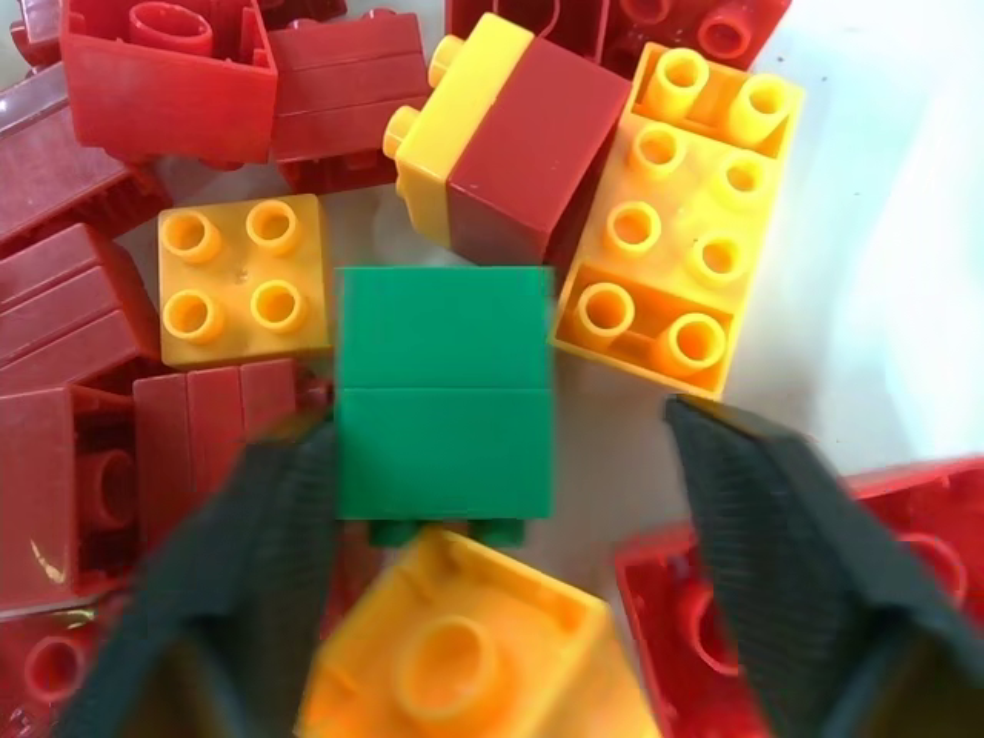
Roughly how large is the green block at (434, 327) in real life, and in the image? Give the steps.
Physical span ~ 3.2 cm
Endpoints: (340, 327), (548, 327)
Span in pixels = 548 - 340 = 208 px
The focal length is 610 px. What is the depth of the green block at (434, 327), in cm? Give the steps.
Distance = focal length * physical span / span in pixels = 610 * 3.2 / 208 = 9.4 cm
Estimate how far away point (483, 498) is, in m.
0.092
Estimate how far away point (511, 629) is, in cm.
8.4
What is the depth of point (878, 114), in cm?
13.0
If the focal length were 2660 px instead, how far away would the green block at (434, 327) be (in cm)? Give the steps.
Distance = focal length * physical span / span in pixels = 2660 * 3.2 / 208 = 40.9 cm
